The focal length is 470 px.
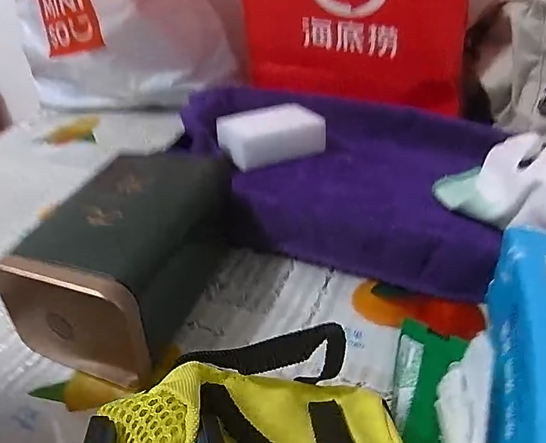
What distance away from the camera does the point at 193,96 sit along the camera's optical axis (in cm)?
44.6

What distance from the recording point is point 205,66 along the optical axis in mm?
488

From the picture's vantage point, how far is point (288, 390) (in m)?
0.134

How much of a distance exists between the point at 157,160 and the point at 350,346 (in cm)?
15.1

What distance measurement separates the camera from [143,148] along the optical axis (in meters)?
0.428

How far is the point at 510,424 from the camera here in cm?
15.9

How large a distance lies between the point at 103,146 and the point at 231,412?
37.5cm

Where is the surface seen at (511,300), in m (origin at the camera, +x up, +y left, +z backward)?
(-0.032, -0.121, -0.208)

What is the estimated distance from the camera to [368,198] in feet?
1.141

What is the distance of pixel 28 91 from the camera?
746mm

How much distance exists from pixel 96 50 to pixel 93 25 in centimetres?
3.0

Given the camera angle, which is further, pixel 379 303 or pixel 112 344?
pixel 379 303

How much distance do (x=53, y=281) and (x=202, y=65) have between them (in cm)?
36.4

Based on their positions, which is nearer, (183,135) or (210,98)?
(183,135)

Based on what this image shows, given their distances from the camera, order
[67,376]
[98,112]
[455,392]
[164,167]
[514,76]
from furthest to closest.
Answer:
[98,112] > [514,76] > [164,167] > [67,376] > [455,392]

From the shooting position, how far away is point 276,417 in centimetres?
12.5

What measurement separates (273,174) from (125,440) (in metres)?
0.291

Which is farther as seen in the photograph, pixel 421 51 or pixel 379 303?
pixel 421 51

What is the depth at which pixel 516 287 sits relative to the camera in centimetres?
20.2

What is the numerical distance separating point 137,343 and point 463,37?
40.1 centimetres

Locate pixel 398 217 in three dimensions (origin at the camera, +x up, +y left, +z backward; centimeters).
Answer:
(0.5, -9.0, -32.6)

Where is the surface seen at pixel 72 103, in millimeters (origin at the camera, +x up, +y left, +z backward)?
(152, 231, -514)

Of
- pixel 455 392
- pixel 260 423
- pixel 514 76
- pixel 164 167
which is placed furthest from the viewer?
pixel 514 76
